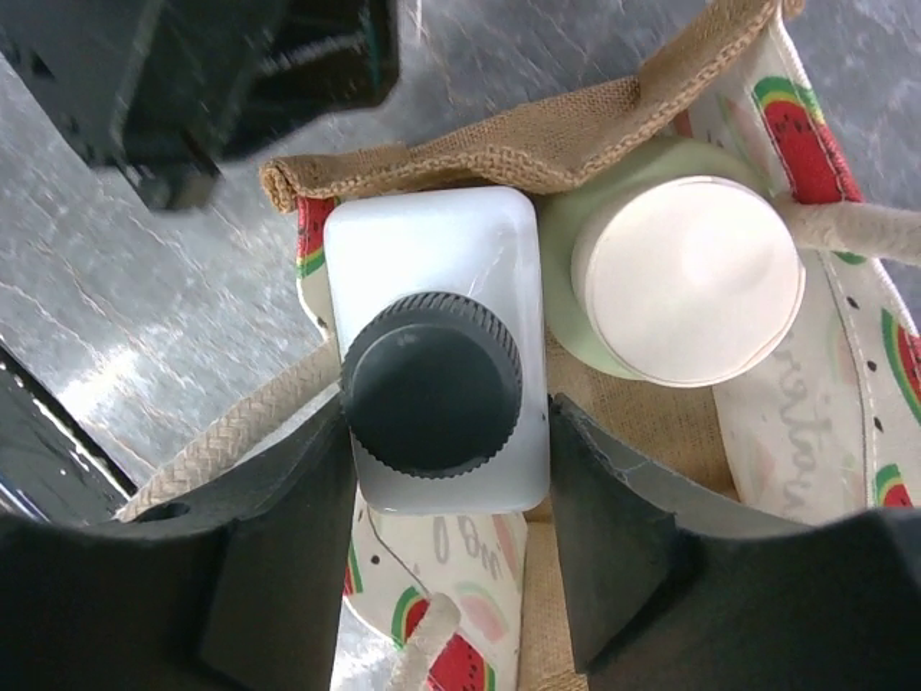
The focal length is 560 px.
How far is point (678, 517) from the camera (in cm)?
7.2
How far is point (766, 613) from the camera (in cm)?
5.0
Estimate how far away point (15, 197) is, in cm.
30.0
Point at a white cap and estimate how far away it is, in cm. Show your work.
Pixel: (688, 277)
Edges: (594, 329), (787, 232)
Size in the image = √((787 - 594)² + (329 - 232)²) = 216 px
Physical size ≈ 4.7 cm
Depth = focal length × physical size / size in the image = 560 × 4.7 / 216 = 12.2 cm
